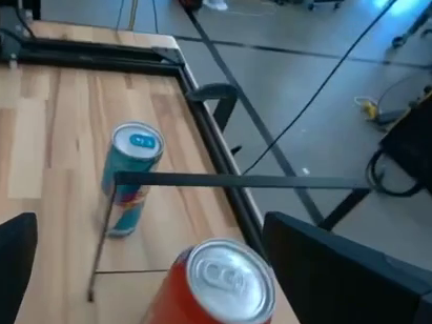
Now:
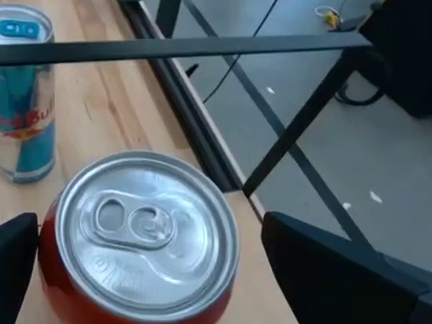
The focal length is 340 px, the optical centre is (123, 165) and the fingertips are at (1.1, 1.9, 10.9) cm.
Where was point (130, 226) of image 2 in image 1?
[222, 278]
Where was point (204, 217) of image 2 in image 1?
[258, 279]
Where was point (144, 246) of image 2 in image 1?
[229, 289]
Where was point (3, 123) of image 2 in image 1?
[118, 197]
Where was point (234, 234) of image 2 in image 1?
[274, 289]
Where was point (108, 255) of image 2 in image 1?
[211, 291]
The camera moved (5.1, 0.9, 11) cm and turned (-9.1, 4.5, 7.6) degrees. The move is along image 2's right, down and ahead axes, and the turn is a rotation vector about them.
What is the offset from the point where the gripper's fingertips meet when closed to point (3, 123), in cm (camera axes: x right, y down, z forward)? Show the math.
In image 1: (118, 197)
Lens distortion: small
Corrected for the turn = (118, 197) rotated by (9.1, -4.5, -7.6) degrees = (92, 145)
Disparity in x = 92 - 3 = 89 px
Pixels from centre = 92 - 123 = -31 px
Depth = (focal length * move right - pixels from centre * move ahead) / disparity = (340 * 5.1 - (-31) * 11) / 89 = (1734 - (-341)) / 89 = 2075 / 89 = 23.3 cm
Right of the camera = (x - centre x) * depth / focal length = (3 - 123) * 23.3 / 340 = -8.2 cm
Down from the camera = (y - centre y) * depth / focal length = (123 - 165) * 23.3 / 340 = -2.9 cm
Offset = (right, down, depth) - fingertips = (-8.2, -2.9, 23.3) - (1.1, 1.9, 10.9) = (-9.3, -4.8, 12.4) cm
Between the fingers? no
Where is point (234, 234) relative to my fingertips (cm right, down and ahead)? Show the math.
In image 1: (274, 289)
Lens distortion: too large to triangulate
Depth ~ 10.4 cm
Right of the camera = (x - centre x) * depth / focal length = (234 - 123) * 10.4 / 340 = 3.4 cm
Down from the camera = (y - centre y) * depth / focal length = (234 - 165) * 10.4 / 340 = 2.1 cm
Offset = (right, down, depth) - fingertips = (3.4, 2.1, 10.4) - (1.1, 1.9, 10.9) = (2.3, 0.2, -0.5) cm
Between the fingers? maybe
